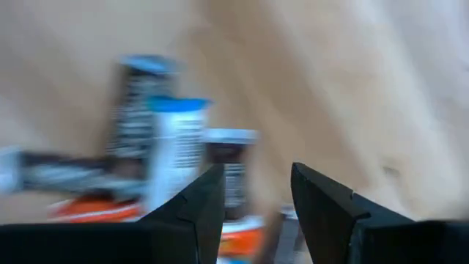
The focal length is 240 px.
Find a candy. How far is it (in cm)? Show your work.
Pixel: (157, 158)
Edge pixels: (153, 153), (200, 157)
Size in the image = sqrt((200 - 153)^2 + (157 - 153)^2) = 47 px
Actual size: about 2.9 cm
Depth = focal length * actual size / size in the image = 240 * 2.9 / 47 = 14.8 cm
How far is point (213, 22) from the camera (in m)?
0.141
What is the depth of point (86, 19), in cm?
13.4
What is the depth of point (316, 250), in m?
0.079
